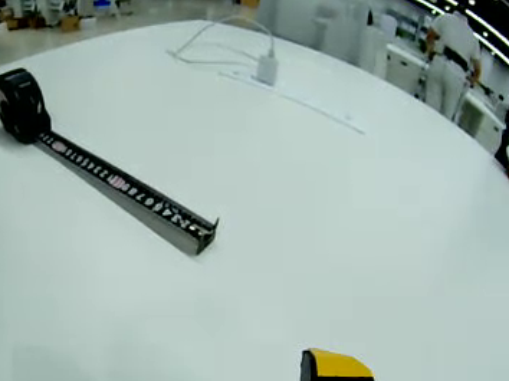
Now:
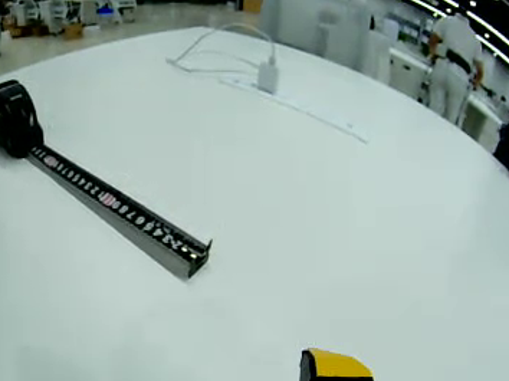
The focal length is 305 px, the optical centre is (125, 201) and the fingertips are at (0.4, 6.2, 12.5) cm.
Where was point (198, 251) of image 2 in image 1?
[205, 229]
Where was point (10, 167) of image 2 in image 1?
[18, 152]
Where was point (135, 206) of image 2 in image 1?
[144, 188]
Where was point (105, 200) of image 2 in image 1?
[115, 183]
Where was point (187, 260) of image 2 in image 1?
[196, 238]
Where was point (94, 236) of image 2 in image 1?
[101, 218]
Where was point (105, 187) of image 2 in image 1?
[114, 171]
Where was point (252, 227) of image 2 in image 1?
[255, 209]
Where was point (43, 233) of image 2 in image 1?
[54, 214]
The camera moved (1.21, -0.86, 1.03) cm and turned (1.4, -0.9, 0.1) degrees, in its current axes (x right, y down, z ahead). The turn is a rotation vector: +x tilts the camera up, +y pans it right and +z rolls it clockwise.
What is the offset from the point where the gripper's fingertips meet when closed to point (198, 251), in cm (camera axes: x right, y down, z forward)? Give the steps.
Match in image 1: (205, 229)
Lens distortion: small
With the camera's turn undone = (205, 229) rotated by (-1.4, 0.9, -0.1) degrees = (210, 237)
Shift in y = 237 - 251 = -14 px
Pixels from centre = 237 - 201 = 36 px
Depth = (focal length × move down - pixels from centre × move ahead) / shift = (305 × (-0.86) - 36 × 1.03) / (-14) = (-262.3 - 37.08) / (-14) = -299.38 / (-14) = 21.4 cm
Right of the camera ≈ 5.3 cm
Down from the camera ≈ 3.6 cm
From the fingertips = (right, down, depth) - fingertips = (5.3, 3.6, 21.4) - (0.4, 6.2, 12.5) = (4.9, -2.6, 8.9) cm
Between the fingers? no
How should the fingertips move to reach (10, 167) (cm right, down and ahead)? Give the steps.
Match in image 1: (18, 152)
Lens distortion: small
With the camera's turn undone = (18, 152) rotated by (-1.4, 0.9, -0.1) degrees = (24, 160)
Shift in x = 24 - 10 = 14 px
Pixels from centre = 24 - 125 = -101 px
Depth = (focal length × move right - pixels from centre × move ahead) / shift = (305 × 1.21 - (-101) × 1.03) / 14 = (369.05 - (-104.03)) / 14 = 473.08 / 14 = 33.8 cm
Right of the camera ≈ -13.4 cm
Down from the camera ≈ -4.0 cm
From the fingertips = (right, down, depth) - fingertips = (-13.4, -4.0, 33.8) - (0.4, 6.2, 12.5) = (-13.8, -10.2, 21.3) cm
Between the fingers? no
